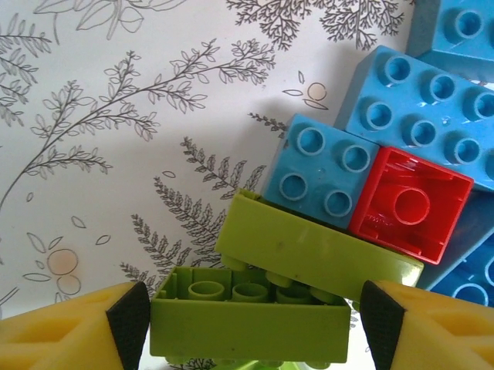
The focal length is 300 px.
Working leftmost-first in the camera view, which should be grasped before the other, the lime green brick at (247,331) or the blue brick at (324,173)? the lime green brick
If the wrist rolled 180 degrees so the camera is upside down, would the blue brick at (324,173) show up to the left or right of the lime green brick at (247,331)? left
